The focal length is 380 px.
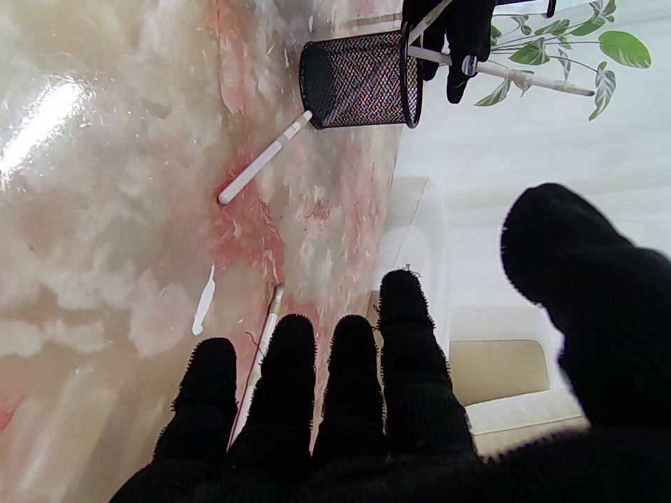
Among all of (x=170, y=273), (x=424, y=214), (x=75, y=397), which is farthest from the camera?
(x=424, y=214)

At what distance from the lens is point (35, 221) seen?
154 millimetres

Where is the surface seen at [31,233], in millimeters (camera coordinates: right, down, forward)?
(-118, -7, 153)

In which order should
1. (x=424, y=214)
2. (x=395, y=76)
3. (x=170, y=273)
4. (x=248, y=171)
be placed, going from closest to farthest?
1. (x=170, y=273)
2. (x=248, y=171)
3. (x=395, y=76)
4. (x=424, y=214)

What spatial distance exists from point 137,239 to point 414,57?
0.28m

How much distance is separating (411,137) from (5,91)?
725mm

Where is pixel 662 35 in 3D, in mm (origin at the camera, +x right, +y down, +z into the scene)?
(689, -455, 759)

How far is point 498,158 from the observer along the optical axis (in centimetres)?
71.4

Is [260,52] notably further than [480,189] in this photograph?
No

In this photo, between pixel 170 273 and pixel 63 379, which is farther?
pixel 170 273

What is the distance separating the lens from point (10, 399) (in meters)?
0.15

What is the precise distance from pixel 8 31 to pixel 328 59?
256 mm

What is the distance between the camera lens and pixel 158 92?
0.21 m

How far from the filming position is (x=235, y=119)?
10.66 inches

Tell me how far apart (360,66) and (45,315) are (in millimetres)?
297

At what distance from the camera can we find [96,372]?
0.600 ft

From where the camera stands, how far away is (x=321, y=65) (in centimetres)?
35.3

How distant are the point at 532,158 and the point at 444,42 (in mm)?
413

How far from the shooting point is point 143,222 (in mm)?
203

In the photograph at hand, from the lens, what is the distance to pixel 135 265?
20.1 cm

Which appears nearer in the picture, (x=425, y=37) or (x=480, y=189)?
(x=425, y=37)

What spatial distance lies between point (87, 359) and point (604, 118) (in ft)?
2.85

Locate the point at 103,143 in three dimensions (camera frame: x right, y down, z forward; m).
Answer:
(-0.106, -0.049, 0.179)
